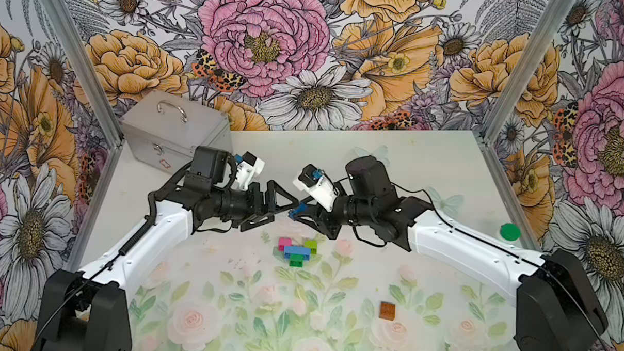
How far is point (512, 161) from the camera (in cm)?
116.8
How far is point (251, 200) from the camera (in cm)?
73.9
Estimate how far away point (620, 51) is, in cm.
78.8
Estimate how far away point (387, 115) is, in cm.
123.2
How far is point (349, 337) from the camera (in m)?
0.848
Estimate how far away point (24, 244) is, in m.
0.841
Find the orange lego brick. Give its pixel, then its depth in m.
(386, 310), 0.869 m
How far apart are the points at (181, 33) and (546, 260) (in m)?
0.915
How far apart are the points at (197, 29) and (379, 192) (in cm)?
64.8
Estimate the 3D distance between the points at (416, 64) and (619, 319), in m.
0.737
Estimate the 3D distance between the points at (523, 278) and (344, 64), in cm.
75.7
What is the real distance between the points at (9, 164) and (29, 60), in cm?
24.0
